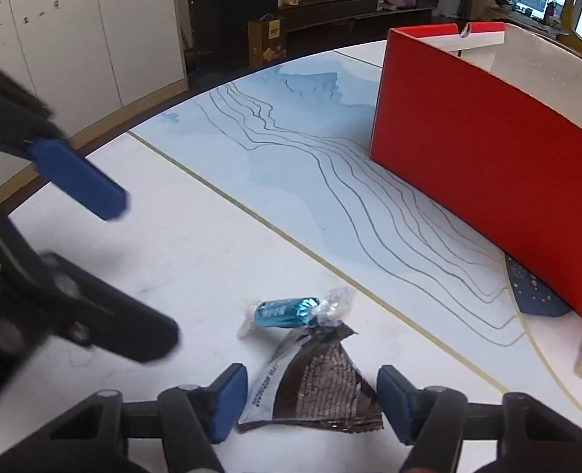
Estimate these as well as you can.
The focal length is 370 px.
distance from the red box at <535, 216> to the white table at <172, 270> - 221 millimetres
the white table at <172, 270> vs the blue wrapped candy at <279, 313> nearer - The blue wrapped candy
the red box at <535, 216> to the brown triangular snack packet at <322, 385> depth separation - 58 millimetres
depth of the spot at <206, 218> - 242 millimetres
